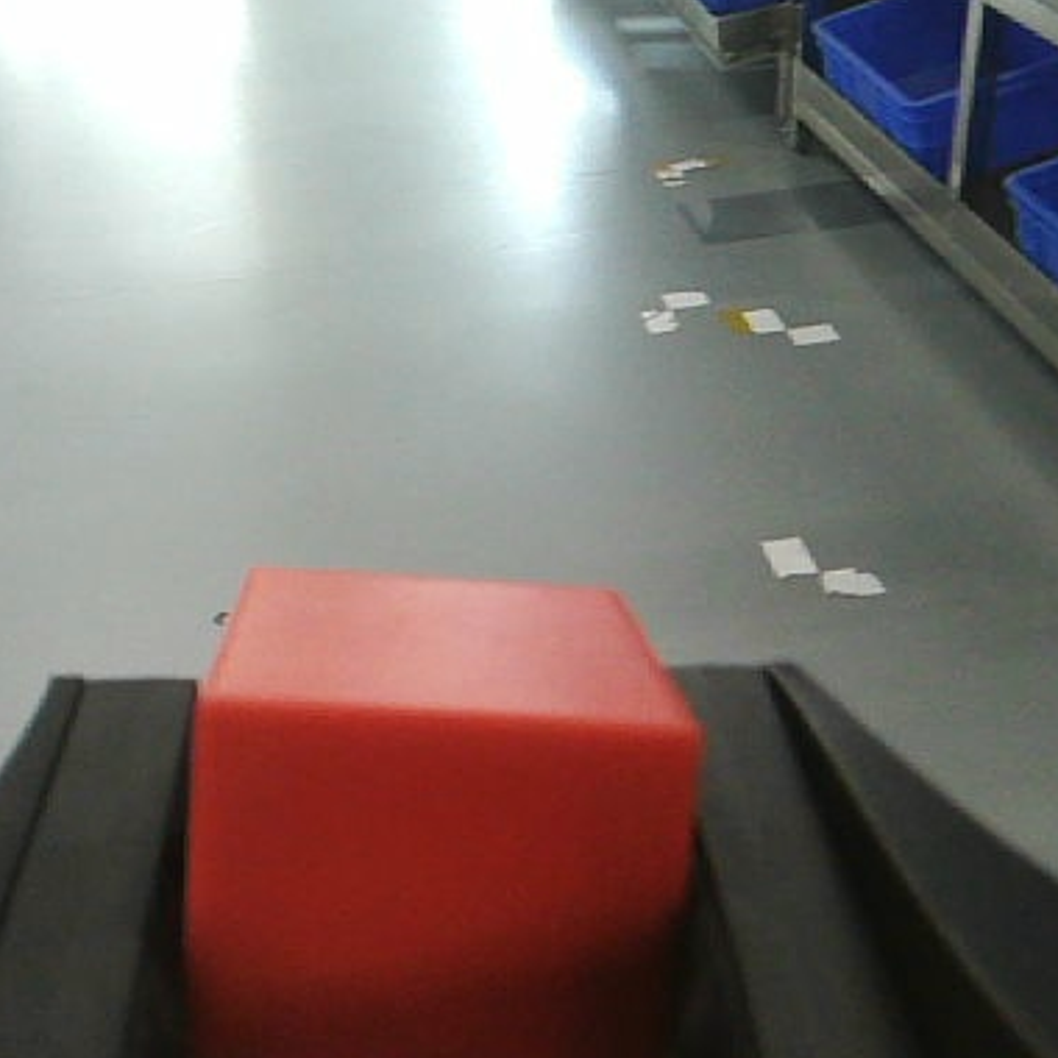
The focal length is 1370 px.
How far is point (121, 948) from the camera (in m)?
0.080
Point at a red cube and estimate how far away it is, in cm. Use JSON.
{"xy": [446, 803], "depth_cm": 8.7}
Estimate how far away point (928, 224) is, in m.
2.070
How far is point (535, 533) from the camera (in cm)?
171.4
